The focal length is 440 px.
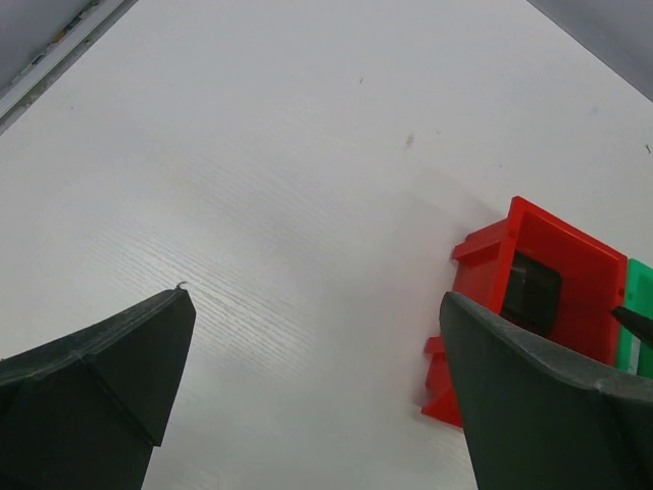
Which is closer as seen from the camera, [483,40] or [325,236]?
[325,236]

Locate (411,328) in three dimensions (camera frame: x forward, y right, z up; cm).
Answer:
(37.5, 7.2, -7.1)

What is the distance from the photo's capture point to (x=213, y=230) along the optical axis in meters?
0.344

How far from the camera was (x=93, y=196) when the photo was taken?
0.324m

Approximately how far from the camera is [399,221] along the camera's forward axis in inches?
15.60

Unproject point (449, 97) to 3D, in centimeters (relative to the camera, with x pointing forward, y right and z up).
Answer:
(44.9, 12.5, 14.9)

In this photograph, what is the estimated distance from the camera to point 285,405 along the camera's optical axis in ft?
1.081

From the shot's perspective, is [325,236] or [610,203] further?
[610,203]

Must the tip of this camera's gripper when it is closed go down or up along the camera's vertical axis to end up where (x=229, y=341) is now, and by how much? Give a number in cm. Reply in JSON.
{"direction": "down", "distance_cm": 5.3}

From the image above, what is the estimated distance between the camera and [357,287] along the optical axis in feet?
1.211

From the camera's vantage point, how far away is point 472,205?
0.425m

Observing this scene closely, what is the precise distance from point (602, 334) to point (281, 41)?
1.217 feet

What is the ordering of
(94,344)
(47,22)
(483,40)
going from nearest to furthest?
(94,344) → (47,22) → (483,40)

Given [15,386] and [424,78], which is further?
[424,78]

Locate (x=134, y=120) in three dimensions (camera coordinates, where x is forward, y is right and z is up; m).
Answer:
(0.346, -0.150, 0.097)

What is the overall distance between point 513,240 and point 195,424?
0.268 meters

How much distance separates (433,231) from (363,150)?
3.82 inches

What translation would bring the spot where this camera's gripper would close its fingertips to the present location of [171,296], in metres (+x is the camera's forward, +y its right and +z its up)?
(-0.015, -0.043, 0.003)

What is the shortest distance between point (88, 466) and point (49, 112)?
32.1cm

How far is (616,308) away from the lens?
0.301 m

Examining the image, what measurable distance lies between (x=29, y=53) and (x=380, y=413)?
0.393 metres

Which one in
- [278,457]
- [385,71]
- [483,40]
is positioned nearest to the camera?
[278,457]

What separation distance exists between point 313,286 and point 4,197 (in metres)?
0.230

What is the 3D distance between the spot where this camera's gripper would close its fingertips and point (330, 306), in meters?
0.211

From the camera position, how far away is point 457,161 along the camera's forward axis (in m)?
0.432

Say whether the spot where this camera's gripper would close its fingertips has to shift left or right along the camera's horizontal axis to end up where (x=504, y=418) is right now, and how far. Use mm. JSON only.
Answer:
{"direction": "right", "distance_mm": 42}

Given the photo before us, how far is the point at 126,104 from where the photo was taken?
347 millimetres
